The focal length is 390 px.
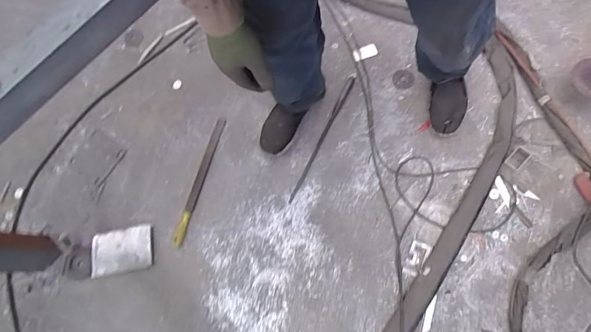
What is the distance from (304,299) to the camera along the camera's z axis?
3.485ft

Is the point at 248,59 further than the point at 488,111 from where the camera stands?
No

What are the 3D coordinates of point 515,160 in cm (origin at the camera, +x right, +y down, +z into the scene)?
(60.6, -1.4, 101.7)

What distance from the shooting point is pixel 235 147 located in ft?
3.982

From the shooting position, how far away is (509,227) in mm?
994

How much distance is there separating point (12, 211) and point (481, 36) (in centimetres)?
139.9

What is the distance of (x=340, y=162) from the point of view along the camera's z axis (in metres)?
1.131

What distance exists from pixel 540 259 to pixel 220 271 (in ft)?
2.787

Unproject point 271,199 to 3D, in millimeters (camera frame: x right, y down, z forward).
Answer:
(-64, 97, 1154)

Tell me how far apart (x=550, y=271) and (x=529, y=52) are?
24.94 inches

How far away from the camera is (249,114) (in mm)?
1231

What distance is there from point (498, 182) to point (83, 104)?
1.331 meters

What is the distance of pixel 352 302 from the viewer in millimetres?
1033

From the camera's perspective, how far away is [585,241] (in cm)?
93.7

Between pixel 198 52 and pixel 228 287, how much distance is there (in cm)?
75.3

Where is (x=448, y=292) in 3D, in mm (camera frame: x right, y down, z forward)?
(400, 331, 990)

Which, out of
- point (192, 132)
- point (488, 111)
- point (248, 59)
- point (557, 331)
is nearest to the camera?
point (248, 59)

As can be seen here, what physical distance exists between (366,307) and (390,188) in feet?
1.064

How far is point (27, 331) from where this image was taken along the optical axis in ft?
4.033

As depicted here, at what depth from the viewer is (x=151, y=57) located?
1367 mm

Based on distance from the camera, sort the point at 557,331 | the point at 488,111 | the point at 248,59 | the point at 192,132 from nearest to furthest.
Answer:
the point at 248,59
the point at 557,331
the point at 488,111
the point at 192,132

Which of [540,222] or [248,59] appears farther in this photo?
[540,222]

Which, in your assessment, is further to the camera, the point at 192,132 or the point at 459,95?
the point at 192,132
